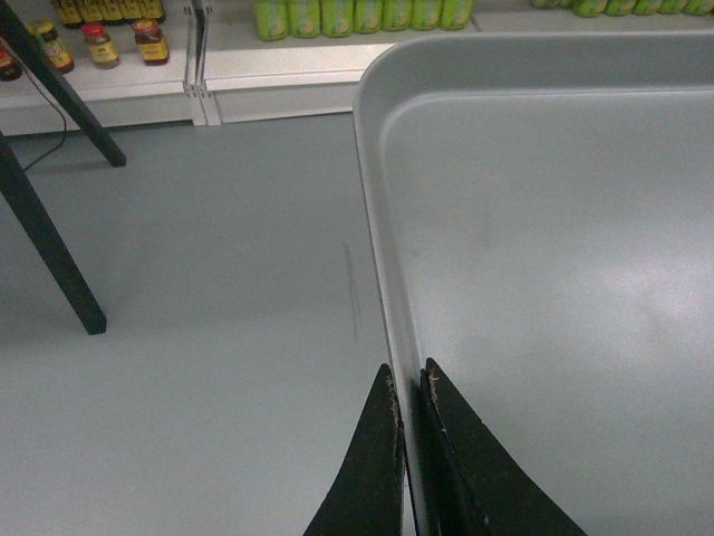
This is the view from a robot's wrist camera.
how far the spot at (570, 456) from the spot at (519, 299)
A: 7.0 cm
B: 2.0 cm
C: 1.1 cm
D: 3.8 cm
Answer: D: 3.8 cm
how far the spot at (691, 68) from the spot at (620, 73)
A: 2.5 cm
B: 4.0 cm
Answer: A: 2.5 cm
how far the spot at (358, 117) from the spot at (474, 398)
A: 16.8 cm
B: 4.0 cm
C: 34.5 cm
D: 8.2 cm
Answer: D: 8.2 cm
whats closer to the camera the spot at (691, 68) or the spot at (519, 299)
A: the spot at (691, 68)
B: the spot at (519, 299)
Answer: B: the spot at (519, 299)
